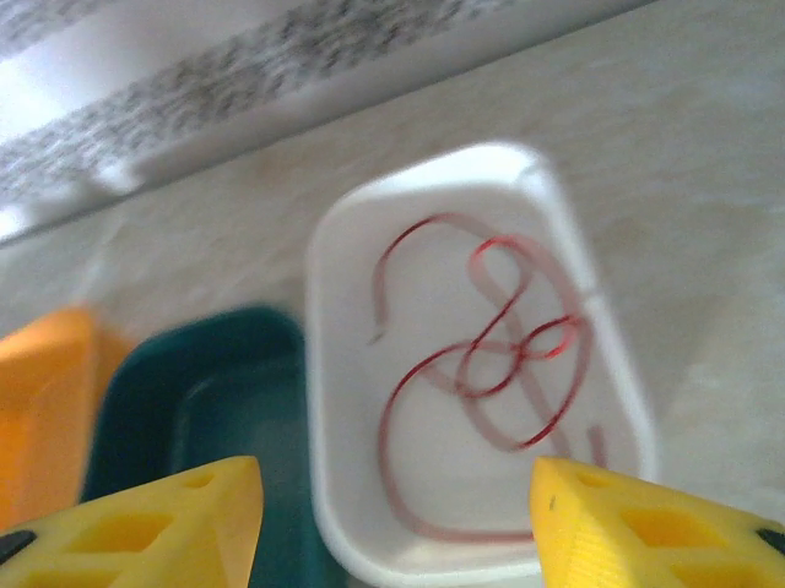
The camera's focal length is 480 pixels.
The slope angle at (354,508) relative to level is 85°.
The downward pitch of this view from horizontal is 54°.
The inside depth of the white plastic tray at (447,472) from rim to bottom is 62 mm.
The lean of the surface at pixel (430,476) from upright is 86°.
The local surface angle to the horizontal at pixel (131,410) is 86°.
